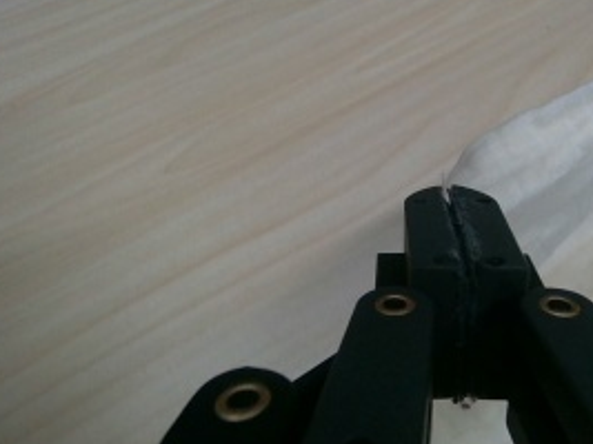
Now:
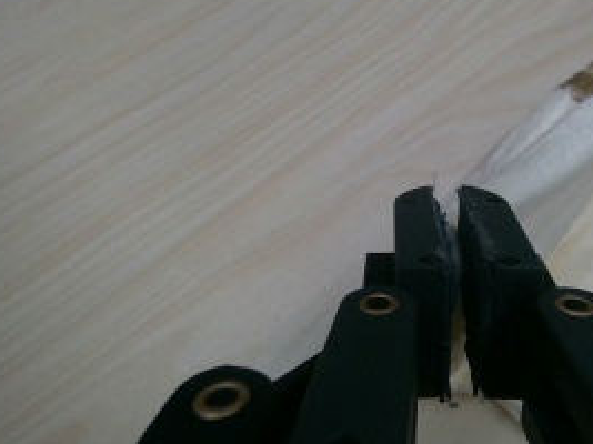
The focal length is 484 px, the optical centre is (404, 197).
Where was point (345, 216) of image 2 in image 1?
hidden
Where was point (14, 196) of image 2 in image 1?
[126, 328]
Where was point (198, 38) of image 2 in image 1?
[340, 141]
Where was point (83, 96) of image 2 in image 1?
[207, 197]
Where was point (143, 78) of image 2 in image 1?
[276, 186]
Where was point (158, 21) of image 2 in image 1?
[293, 106]
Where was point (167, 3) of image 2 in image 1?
[302, 83]
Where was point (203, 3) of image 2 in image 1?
[343, 91]
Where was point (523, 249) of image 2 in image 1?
on the gripper
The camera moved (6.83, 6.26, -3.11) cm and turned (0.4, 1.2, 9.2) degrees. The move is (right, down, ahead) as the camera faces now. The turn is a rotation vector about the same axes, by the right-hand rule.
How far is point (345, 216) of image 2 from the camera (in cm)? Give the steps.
Match in image 1: hidden, so can't triangulate
Estimated depth ≈ 17.8 cm
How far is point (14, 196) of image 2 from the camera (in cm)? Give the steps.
Match in image 1: (126, 328)
Lens distortion: small
Without the rotation = (126, 328) rotated by (-0.4, -1.2, -9.2) degrees = (137, 377)
Shift in y = 377 − 196 = 181 px
Pixels from centre = 377 − 197 = 180 px
Depth = (focal length × move down − pixels from centre × move ahead) / shift = (484 × 6.26 − 180 × (-3.11)) / 181 = (3029.84 − (-559.8)) / 181 = 3589.64 / 181 = 19.8 cm
